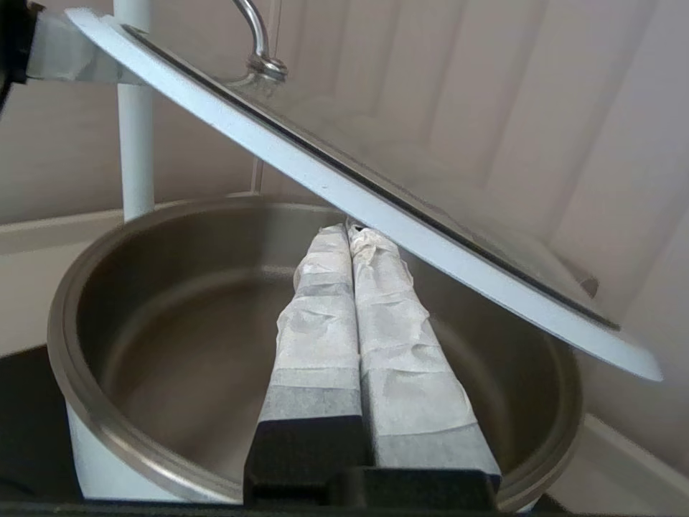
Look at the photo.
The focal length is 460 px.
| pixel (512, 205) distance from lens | 43.6 cm |
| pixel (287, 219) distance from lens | 44.3 cm |
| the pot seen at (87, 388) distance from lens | 20.6 cm |
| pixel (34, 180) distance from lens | 50.8 cm |
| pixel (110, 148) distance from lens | 55.5 cm |
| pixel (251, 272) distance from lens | 45.4 cm |
